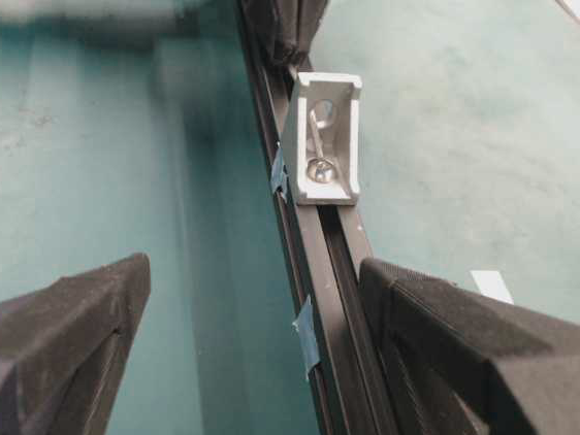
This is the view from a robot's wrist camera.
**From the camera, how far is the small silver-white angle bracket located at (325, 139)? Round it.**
8 in

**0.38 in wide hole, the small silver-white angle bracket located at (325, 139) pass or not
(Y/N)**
N

